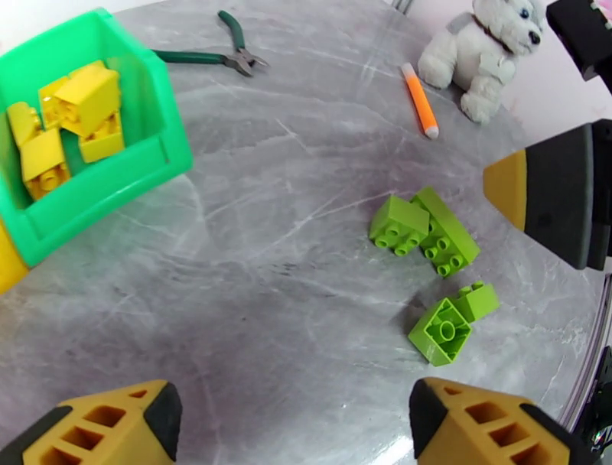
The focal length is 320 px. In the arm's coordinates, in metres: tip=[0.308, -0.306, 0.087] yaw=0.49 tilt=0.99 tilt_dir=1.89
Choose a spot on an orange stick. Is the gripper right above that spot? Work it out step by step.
Orange stick: pixel (424, 108)
Going straight down, the gripper lands at: (263, 396)
Gap right in the picture ≈ 0.157 m
Gap up in the picture ≈ 0.269 m
Picture right, in the arm's axes = (cos(yaw), sin(yaw)) = (cos(0.49), sin(0.49)) = (0.882, 0.471)
Picture up, in the arm's axes = (-sin(yaw), cos(yaw)) = (-0.471, 0.882)
Move = gap right × picture right + gap up × picture up = 0.157 × (0.882, 0.471) + 0.269 × (-0.471, 0.882) = (0.012, 0.311) m
Target = tip + move = (0.308, -0.306) + (0.012, 0.311) = (0.320, 0.005) m
Length of the move = √(0.012² + 0.311²) = 0.311 m
Lined up (within 0.02 m)? 0.311 ≥ 0.02, so no
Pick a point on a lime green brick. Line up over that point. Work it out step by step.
Lime green brick: pixel (400, 225)
Going straight down, the gripper lands at: (263, 396)
Gap right in the picture ≈ 0.080 m
Gap up in the picture ≈ 0.103 m
Picture right, in the arm's axes = (cos(yaw), sin(yaw)) = (cos(0.49), sin(0.49)) = (0.882, 0.471)
Picture up, in the arm's axes = (-sin(yaw), cos(yaw)) = (-0.471, 0.882)
Move = gap right × picture right + gap up × picture up = 0.080 × (0.882, 0.471) + 0.103 × (-0.471, 0.882) = (0.022, 0.129) m
Target = tip + move = (0.308, -0.306) + (0.022, 0.129) = (0.330, -0.177) m
Length of the move = √(0.022² + 0.129²) = 0.131 m
Already lined up (within 0.02 m)? 0.131 ≥ 0.02, so no
